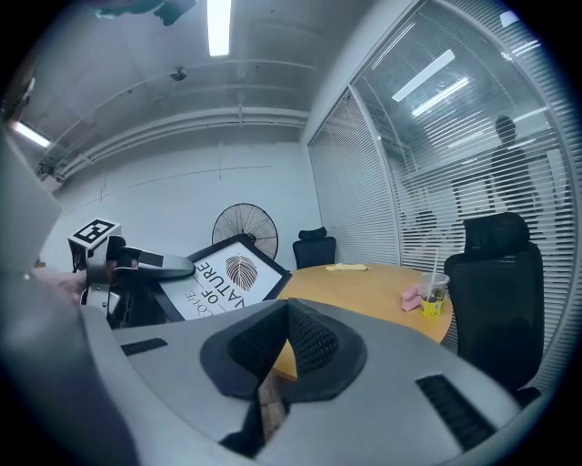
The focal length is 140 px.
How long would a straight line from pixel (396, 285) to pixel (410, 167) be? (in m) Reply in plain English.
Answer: Looks like 0.75 metres.
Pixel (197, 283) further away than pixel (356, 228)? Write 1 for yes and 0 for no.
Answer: 0
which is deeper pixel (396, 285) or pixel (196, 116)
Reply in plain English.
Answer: It would be pixel (196, 116).
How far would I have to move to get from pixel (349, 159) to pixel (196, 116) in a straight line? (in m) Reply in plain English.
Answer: Straight line: 1.98 metres.
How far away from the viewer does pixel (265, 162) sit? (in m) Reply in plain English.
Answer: Somewhere near 2.02 metres.
